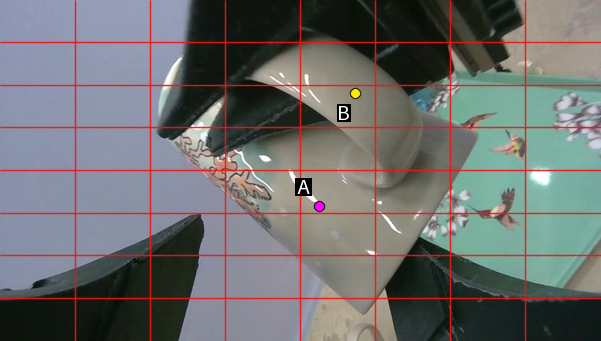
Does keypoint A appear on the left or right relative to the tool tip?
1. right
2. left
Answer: 1.
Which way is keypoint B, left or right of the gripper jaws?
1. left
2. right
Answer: 2.
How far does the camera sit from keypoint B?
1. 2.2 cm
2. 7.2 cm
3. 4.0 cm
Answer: 2.
